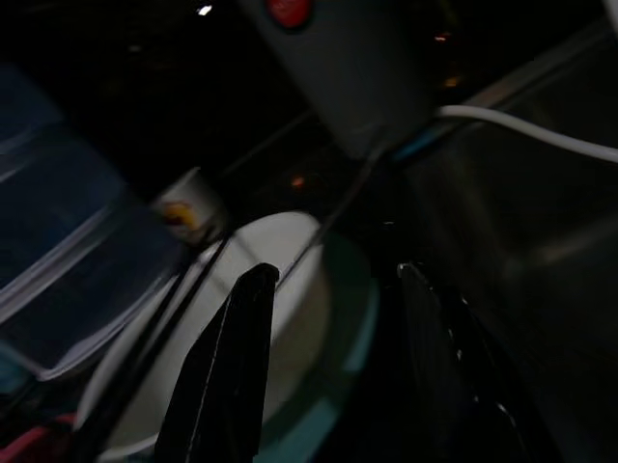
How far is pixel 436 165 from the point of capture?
1.217 feet

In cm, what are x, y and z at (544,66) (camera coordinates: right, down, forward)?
(21.8, -15.1, 36.3)

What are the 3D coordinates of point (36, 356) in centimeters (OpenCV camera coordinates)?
(-28.2, 13.2, 40.0)

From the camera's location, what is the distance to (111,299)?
411 mm

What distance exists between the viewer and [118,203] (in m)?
0.42

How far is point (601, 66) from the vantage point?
344 millimetres

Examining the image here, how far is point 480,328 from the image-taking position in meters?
0.08

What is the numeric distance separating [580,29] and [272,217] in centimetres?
34.4

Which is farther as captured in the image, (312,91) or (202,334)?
(312,91)

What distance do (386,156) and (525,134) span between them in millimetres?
129

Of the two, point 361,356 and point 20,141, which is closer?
point 361,356

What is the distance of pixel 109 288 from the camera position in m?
0.41

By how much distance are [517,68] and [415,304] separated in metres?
0.37

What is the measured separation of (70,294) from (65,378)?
0.09m

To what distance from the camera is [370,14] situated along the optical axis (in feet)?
1.08

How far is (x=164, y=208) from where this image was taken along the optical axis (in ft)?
1.56

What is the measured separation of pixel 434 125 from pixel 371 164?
0.235ft

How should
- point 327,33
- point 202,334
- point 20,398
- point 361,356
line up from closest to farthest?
point 202,334, point 361,356, point 327,33, point 20,398

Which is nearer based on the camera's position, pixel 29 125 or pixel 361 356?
pixel 361 356

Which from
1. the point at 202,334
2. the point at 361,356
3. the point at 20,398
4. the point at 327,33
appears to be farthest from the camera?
the point at 20,398

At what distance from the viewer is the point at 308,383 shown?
6.66 inches

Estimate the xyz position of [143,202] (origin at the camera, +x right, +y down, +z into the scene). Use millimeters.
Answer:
(-198, -31, 462)

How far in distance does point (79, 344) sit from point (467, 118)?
459mm
